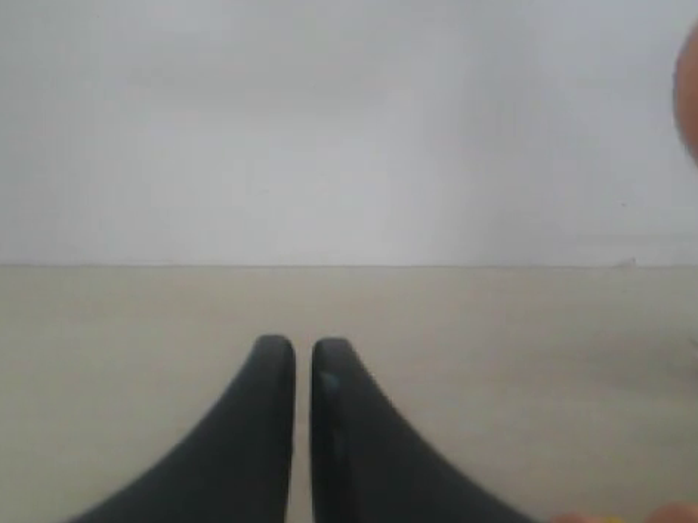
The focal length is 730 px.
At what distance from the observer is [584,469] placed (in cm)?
44.9

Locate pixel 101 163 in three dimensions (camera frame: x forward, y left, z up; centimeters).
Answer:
(65.3, 22.6, 9.0)

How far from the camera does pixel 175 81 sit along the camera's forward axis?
2.041ft

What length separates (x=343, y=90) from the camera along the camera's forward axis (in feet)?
2.11

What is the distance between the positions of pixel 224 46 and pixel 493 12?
0.23 metres

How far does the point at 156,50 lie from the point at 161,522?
0.60 meters

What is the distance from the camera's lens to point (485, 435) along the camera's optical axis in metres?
0.48

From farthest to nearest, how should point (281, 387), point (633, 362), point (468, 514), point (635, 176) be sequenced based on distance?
point (635, 176), point (633, 362), point (281, 387), point (468, 514)

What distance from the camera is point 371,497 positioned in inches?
2.82

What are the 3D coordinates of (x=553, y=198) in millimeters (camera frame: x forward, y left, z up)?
(722, -200, 62)

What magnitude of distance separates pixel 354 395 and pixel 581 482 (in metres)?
0.38

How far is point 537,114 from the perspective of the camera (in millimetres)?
675

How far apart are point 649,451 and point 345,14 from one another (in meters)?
0.40

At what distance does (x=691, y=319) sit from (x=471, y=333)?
0.639 feet

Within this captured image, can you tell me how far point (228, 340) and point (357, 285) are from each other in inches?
6.11

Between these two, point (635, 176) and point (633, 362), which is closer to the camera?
point (633, 362)

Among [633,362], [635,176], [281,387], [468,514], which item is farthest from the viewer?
[635,176]

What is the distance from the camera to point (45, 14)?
1.918 feet

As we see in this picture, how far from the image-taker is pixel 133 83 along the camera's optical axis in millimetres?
620

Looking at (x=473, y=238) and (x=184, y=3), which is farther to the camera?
(x=473, y=238)

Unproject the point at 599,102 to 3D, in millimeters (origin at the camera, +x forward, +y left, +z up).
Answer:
(675, -229, 146)

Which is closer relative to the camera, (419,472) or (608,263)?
(419,472)

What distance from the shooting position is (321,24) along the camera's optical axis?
24.00 inches
